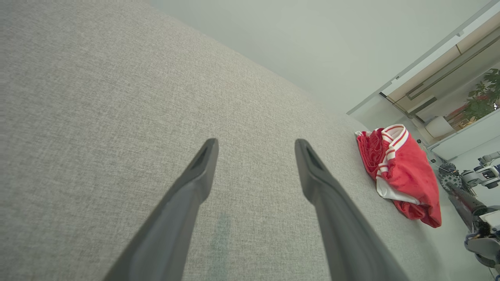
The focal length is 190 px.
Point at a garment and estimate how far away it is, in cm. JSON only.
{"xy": [406, 176], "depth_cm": 31.6}
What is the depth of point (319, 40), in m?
0.618
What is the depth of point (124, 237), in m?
0.114
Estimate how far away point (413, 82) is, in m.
2.417
